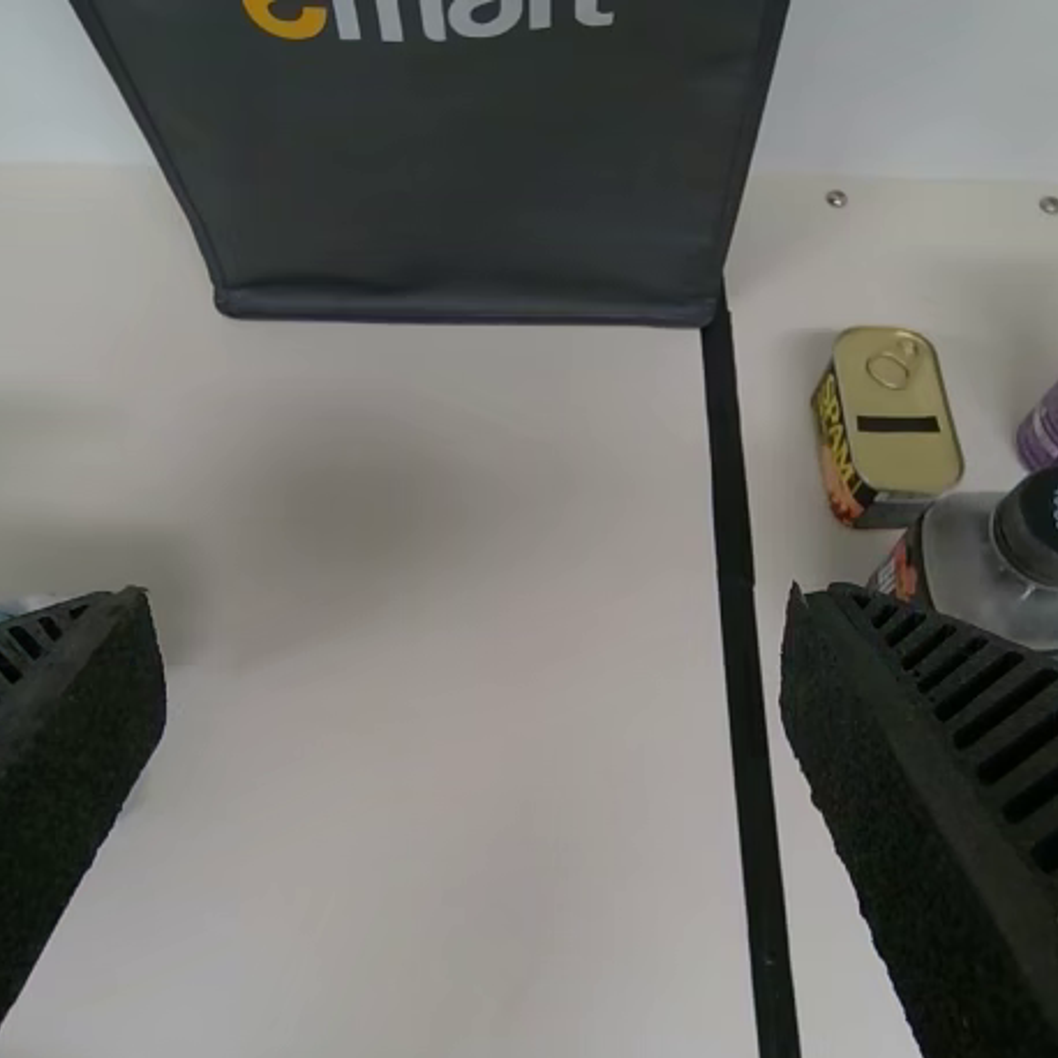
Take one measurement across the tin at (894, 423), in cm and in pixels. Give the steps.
Physical size: about 6.7 cm
Edge pixels: (819, 440), (950, 411)
Apparent size = sqrt((950 - 819)^2 + (440 - 411)^2) = 134 px
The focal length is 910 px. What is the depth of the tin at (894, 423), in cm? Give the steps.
Depth = focal length * physical size / apparent size = 910 * 6.7 / 134 = 45.5 cm
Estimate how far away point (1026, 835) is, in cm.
7.1
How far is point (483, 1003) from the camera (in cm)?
39.1
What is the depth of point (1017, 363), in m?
0.548
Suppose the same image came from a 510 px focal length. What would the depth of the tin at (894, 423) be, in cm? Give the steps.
Depth = focal length * physical size / apparent size = 510 * 6.7 / 134 = 25.5 cm
